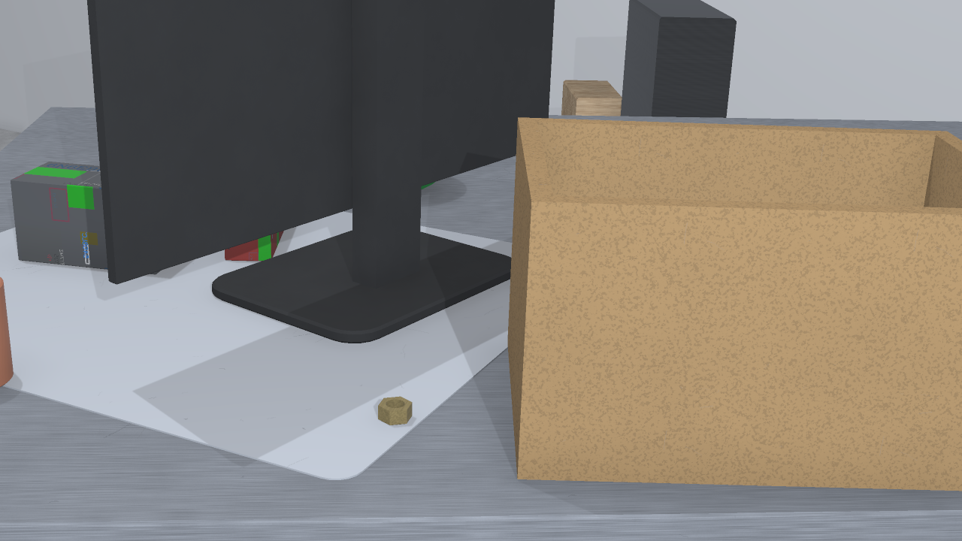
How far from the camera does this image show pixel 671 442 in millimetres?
699

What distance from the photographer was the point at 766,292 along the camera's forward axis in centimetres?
66.7

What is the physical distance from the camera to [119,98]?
0.751m

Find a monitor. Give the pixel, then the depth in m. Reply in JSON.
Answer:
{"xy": [310, 143], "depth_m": 0.899}

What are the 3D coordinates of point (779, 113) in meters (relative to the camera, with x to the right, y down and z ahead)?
(0.831, -0.438, 3.355)

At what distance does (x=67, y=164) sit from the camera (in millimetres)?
1043

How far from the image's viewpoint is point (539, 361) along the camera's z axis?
0.681 metres

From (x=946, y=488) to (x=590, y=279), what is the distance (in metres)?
0.252

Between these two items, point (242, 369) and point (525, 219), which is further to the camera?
point (242, 369)

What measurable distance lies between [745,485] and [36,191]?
626 mm

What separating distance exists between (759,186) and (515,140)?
1.077 ft

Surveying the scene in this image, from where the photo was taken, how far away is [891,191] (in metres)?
0.843

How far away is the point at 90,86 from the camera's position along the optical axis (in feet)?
15.069

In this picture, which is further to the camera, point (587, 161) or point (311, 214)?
point (311, 214)

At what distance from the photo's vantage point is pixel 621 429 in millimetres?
696

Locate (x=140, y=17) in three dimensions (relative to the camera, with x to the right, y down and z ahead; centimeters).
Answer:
(-21.2, -15.7, 75.0)

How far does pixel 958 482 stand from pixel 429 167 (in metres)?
0.499

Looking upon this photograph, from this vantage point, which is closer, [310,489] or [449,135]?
[310,489]
